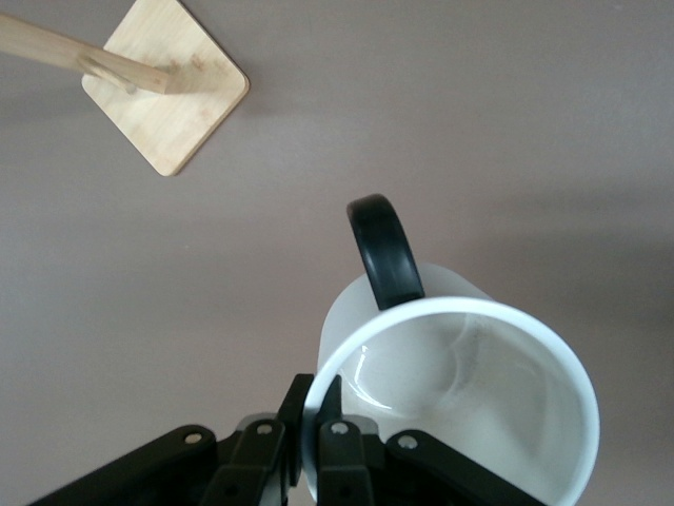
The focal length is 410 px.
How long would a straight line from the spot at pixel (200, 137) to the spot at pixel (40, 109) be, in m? 0.239 metres
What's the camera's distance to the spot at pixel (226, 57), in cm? 45.9 centimetres
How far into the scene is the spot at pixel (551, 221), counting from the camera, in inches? 17.2 inches
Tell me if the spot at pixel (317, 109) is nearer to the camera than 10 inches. nope
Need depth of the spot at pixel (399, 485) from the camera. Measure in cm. 10.8 centimetres
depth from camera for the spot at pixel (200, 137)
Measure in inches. 19.1 inches
